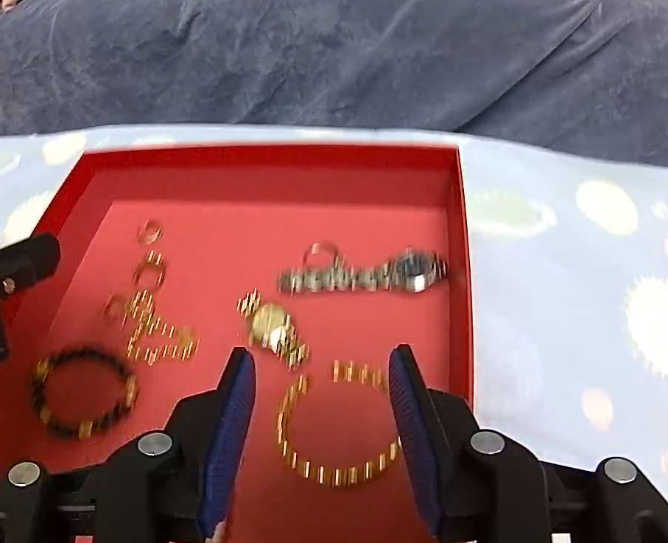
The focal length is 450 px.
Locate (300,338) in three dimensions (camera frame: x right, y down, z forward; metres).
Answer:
(-0.017, 0.034, 0.227)

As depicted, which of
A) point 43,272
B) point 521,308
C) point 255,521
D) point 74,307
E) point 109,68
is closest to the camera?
point 43,272

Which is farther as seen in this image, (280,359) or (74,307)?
(74,307)

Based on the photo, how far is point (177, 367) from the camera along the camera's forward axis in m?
0.22

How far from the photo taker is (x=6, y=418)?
200 millimetres

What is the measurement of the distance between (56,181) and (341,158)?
25.7cm

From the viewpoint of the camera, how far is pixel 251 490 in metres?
0.18

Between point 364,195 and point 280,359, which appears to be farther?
point 364,195

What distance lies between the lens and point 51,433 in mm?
201

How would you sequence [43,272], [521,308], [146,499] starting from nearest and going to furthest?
[146,499], [43,272], [521,308]

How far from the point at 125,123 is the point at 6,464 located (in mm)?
811

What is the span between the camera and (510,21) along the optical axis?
1.870 ft

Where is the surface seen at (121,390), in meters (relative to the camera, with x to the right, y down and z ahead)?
(-0.111, 0.065, 0.216)

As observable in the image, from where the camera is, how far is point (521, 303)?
0.23 metres

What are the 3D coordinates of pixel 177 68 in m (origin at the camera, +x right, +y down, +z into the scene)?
(-0.286, -0.367, 0.734)

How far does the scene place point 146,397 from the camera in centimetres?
21.4

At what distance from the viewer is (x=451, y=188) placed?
23.8 centimetres

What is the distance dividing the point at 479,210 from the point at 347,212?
3.19 inches

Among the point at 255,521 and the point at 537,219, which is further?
the point at 537,219

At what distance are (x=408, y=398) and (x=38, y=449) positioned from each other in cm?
21.3

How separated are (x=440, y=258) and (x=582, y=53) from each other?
1.865ft

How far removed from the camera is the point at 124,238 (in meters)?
0.28

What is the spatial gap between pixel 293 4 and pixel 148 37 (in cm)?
28.6
